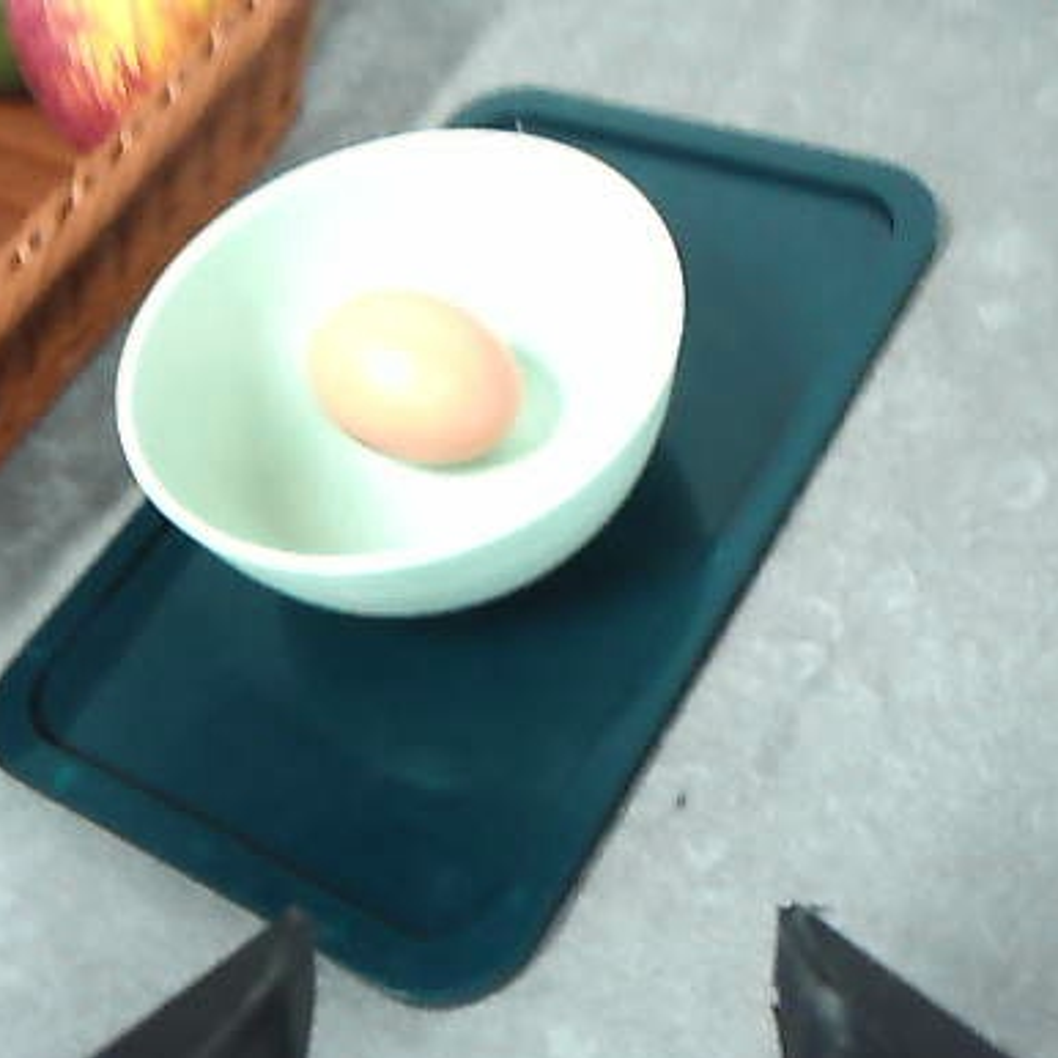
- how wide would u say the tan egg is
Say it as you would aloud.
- six centimetres
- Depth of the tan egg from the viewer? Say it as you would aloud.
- thirty centimetres
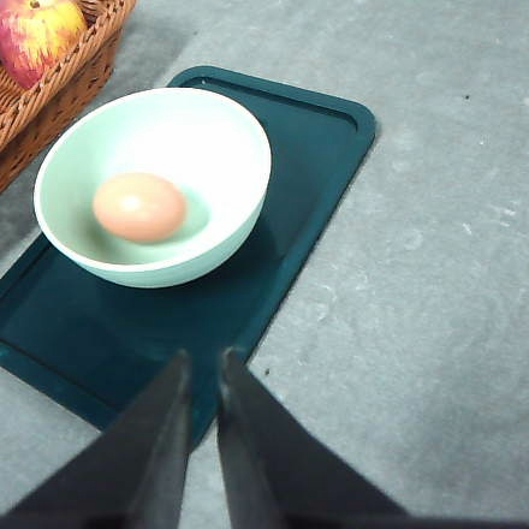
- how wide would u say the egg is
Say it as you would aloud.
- six centimetres
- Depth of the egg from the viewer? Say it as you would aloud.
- thirty-one centimetres
